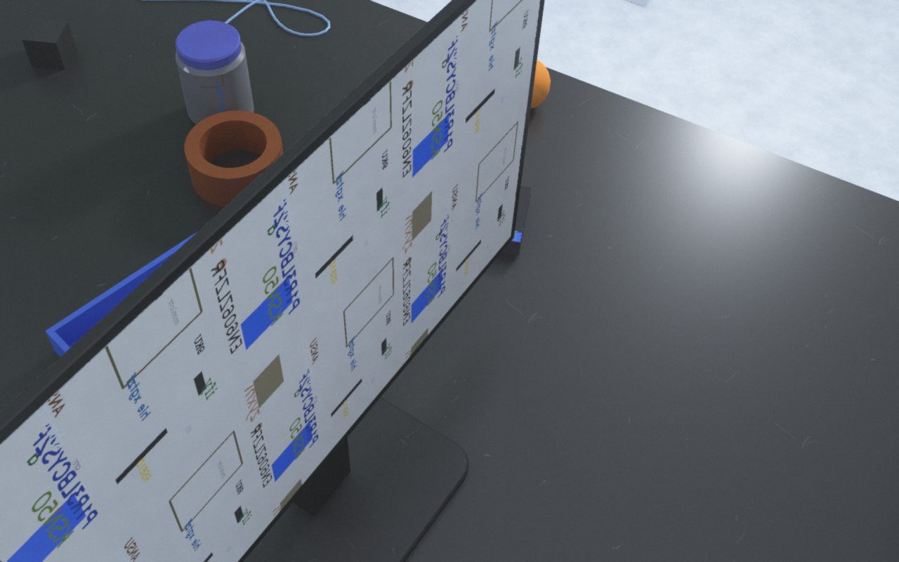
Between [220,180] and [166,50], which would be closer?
[220,180]

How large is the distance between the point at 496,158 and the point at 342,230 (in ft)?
0.759

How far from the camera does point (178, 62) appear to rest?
3.856 ft

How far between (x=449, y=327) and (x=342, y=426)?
250mm

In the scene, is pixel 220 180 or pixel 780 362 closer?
pixel 780 362

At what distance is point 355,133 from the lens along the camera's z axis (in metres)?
0.635

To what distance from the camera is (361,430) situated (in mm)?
991

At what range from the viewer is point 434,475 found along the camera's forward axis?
3.164 ft

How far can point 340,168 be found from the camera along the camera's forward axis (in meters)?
0.639

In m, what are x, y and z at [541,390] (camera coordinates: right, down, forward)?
(0.092, 0.110, 1.037)

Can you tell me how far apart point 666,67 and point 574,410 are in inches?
69.91

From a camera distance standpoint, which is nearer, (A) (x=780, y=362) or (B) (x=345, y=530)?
(B) (x=345, y=530)

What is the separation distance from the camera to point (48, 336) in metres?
1.019

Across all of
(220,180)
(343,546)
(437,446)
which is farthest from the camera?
(220,180)

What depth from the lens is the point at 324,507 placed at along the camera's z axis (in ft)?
3.086

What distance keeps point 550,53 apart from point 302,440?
1999mm

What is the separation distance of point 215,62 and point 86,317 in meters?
0.322

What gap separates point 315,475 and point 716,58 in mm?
2061

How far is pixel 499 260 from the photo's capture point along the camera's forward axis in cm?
113.7

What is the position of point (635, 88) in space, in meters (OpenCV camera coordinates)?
(0.464, -0.479, 2.559)

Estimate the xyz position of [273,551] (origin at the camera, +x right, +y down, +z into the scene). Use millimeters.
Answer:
(-156, 240, 913)

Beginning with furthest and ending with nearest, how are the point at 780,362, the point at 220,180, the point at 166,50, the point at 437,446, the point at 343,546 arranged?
the point at 166,50, the point at 220,180, the point at 780,362, the point at 437,446, the point at 343,546

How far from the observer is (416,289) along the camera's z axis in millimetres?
857
